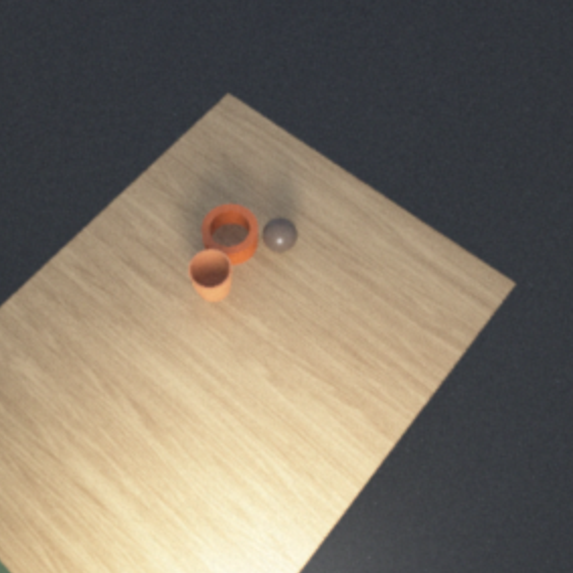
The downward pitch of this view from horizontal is 67 deg.
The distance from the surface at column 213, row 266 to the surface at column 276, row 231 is 0.13 m.
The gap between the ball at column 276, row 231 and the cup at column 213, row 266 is 0.08 m.
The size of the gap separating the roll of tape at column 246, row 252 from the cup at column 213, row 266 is 0.01 m.
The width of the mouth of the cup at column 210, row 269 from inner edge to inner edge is 0.07 m.
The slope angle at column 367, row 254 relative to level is 0 deg.
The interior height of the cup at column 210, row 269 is 0.07 m.
